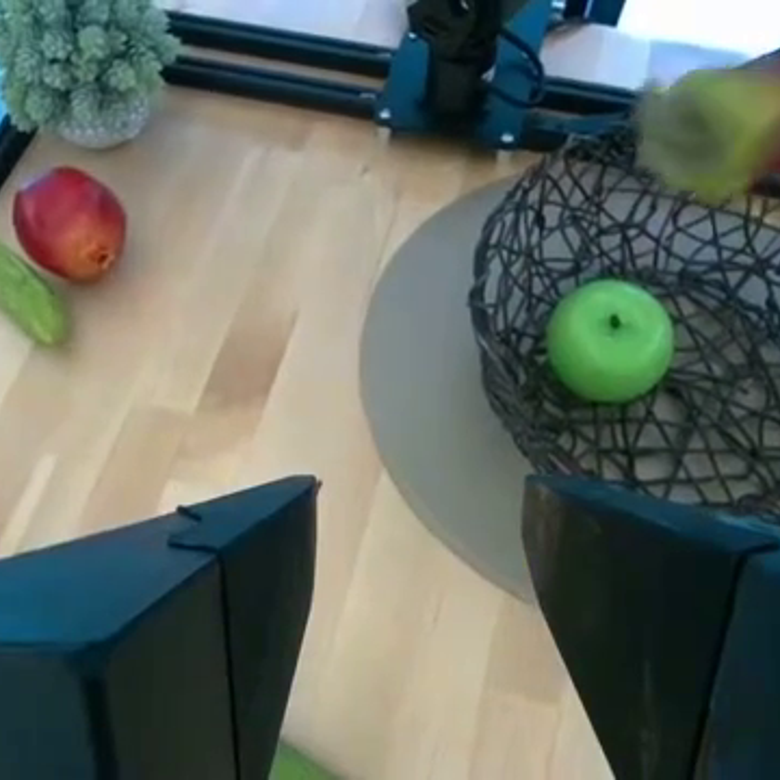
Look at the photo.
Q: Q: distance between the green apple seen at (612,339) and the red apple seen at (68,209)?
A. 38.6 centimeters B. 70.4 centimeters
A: A
